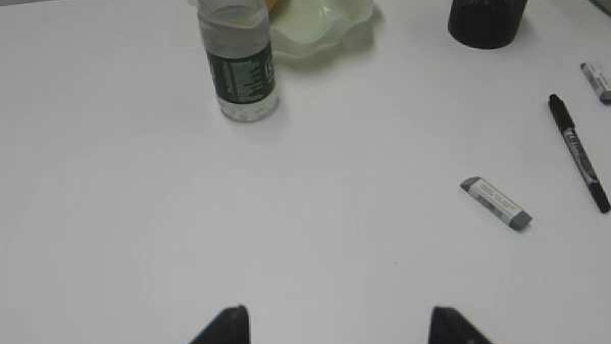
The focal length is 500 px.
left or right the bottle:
Left
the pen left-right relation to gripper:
Right
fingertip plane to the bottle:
35 centimeters
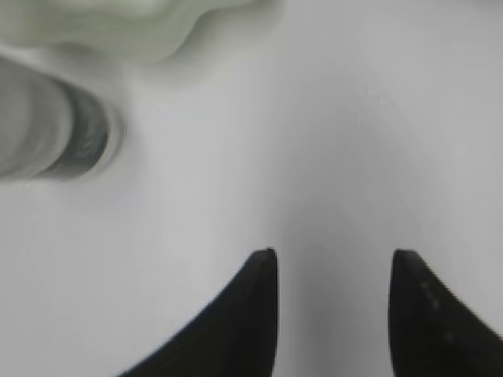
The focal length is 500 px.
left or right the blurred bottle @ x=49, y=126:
Left
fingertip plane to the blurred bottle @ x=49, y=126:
10 centimeters
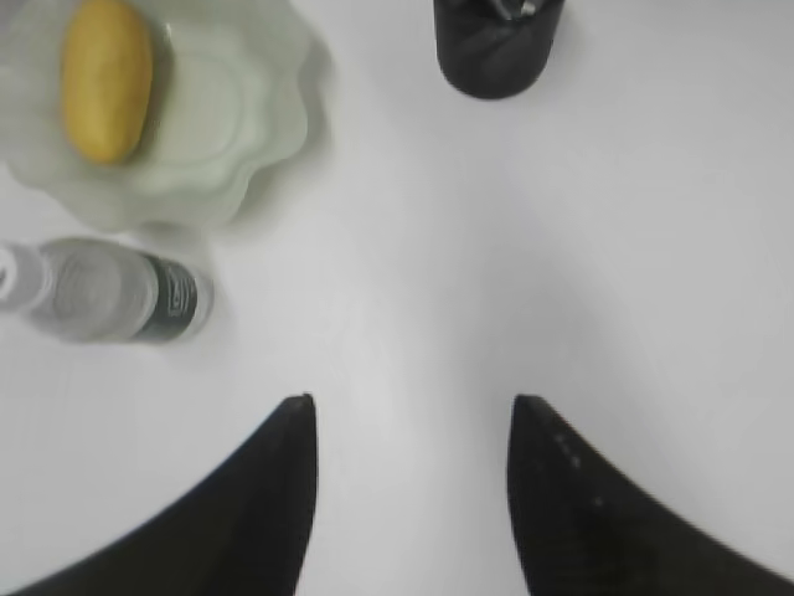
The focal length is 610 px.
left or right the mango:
Left
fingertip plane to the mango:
31 centimeters
